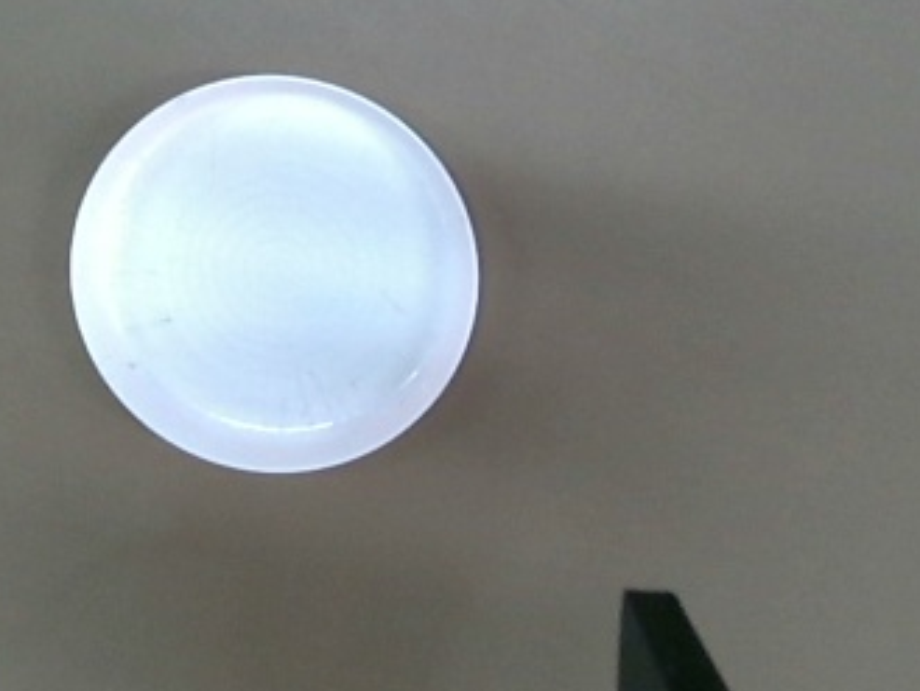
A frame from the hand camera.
> The pink plate seen at column 272, row 272, left of the hand or right of it?
left
> Quick check: fingertips to the pink plate seen at column 272, row 272, along the approach axis, how far in cm? Number only.
34.5
